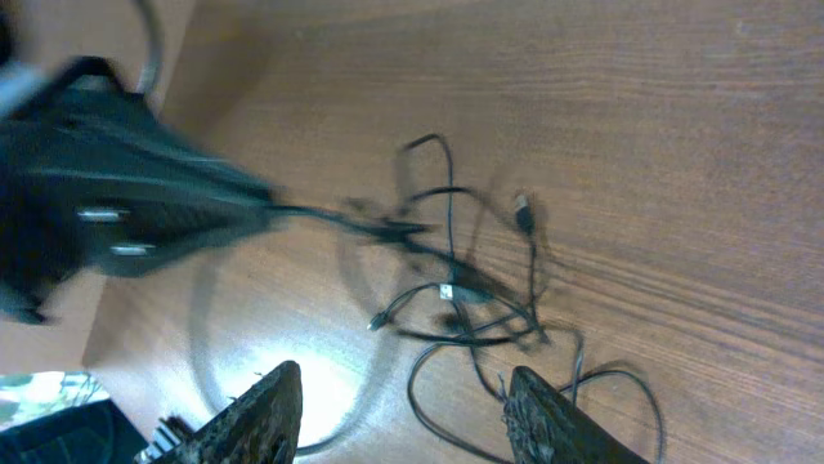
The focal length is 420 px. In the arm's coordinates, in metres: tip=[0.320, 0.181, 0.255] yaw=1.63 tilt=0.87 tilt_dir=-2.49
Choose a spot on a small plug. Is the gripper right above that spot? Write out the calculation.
Small plug: pixel (524, 218)
Going straight down, the gripper lands at: (604, 356)
Offset right in the image ≈ -0.053 m
Offset up in the image ≈ 0.114 m
Image right, in the arm's axes = (cos(yaw), sin(yaw)) = (cos(1.63), sin(1.63)) = (-0.059, 0.998)
Image up, in the arm's axes = (-sin(yaw), cos(yaw)) = (-0.998, -0.059)
Move = offset right × image right + offset up × image up = -0.053 × (-0.059, 0.998) + 0.114 × (-0.998, -0.059) = (-0.111, -0.060) m
Goal = tip + move = (0.320, 0.181) + (-0.111, -0.060) = (0.209, 0.121) m
Length of the move = √((-0.111)² + (-0.060)²) = 0.126 m
Lined up (within 0.02 m)? 0.126 ≥ 0.02, so no
